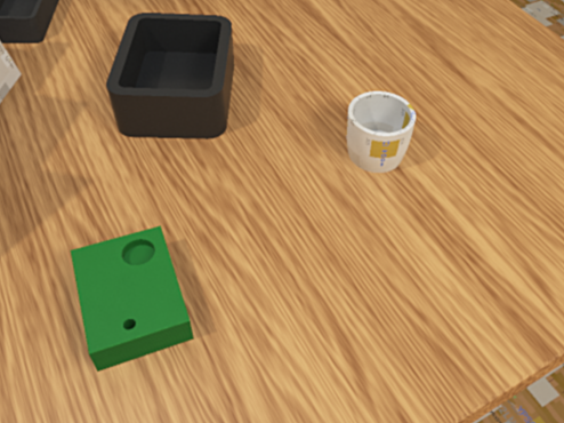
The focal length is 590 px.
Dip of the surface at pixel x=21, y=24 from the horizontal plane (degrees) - 88°
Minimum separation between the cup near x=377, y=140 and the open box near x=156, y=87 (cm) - 10 cm
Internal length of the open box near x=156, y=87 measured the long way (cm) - 10 cm
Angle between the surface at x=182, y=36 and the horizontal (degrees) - 90°
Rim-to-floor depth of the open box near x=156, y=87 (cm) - 3 cm
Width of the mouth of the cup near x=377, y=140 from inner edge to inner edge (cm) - 5 cm
